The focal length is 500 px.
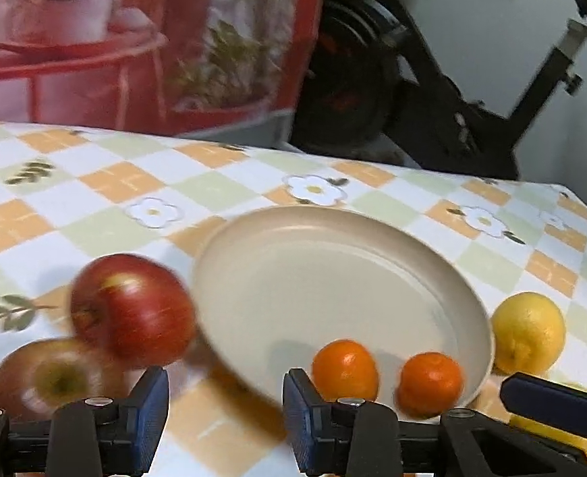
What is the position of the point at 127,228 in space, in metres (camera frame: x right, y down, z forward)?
(-0.123, -0.008, 0.362)

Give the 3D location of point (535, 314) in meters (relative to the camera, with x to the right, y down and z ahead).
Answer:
(0.159, 0.047, 0.300)

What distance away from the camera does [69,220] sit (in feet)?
1.160

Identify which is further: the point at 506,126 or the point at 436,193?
the point at 506,126

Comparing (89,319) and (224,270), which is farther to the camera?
(224,270)

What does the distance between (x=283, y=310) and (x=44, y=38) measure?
0.703 m

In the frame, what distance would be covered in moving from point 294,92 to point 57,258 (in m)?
1.185

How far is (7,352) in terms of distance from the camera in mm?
244

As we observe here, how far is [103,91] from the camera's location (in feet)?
2.961

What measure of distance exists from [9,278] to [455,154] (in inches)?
49.40

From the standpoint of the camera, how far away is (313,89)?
4.857ft

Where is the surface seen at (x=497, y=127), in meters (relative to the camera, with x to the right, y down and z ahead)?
(0.538, -0.288, 1.224)

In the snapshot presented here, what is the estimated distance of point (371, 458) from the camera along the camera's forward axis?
0.270ft

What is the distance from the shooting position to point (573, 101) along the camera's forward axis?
4.304ft

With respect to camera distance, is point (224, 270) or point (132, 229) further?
point (132, 229)

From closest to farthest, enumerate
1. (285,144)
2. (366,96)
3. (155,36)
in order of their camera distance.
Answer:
(155,36) → (366,96) → (285,144)

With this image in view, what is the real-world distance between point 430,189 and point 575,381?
0.267m

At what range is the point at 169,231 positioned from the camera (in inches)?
14.56

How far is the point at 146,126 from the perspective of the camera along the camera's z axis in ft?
3.422

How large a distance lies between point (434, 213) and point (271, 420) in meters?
0.304

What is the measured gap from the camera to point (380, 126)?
1.434 metres

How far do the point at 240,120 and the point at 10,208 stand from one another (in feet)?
3.230

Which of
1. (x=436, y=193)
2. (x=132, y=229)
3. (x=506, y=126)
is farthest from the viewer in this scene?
(x=506, y=126)
